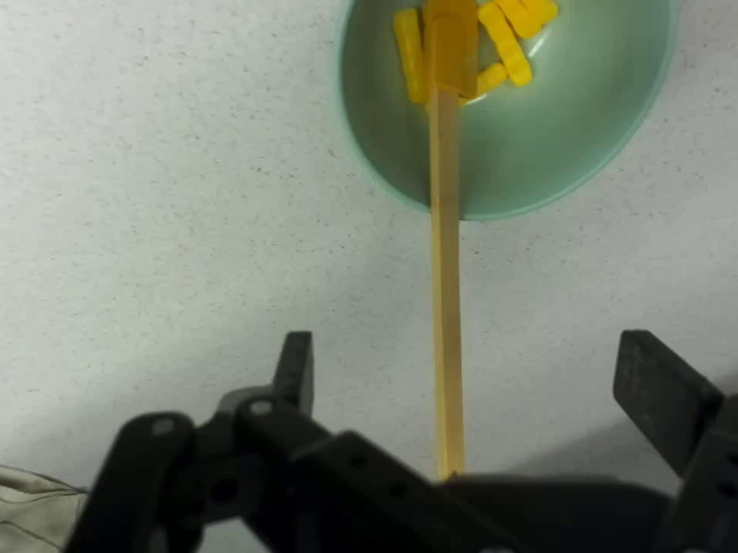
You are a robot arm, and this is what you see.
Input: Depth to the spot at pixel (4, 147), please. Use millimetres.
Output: It's roughly 354 mm from the lens.
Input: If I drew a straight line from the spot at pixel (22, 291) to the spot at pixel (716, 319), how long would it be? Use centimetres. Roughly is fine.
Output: Roughly 58 cm in a straight line.
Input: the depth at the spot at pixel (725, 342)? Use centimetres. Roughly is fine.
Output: Roughly 53 cm from the viewpoint.
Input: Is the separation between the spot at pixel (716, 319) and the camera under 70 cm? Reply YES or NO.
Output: YES
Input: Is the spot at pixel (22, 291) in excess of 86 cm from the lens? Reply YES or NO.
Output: NO
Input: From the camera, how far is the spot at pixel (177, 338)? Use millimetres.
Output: Maybe 463 mm.
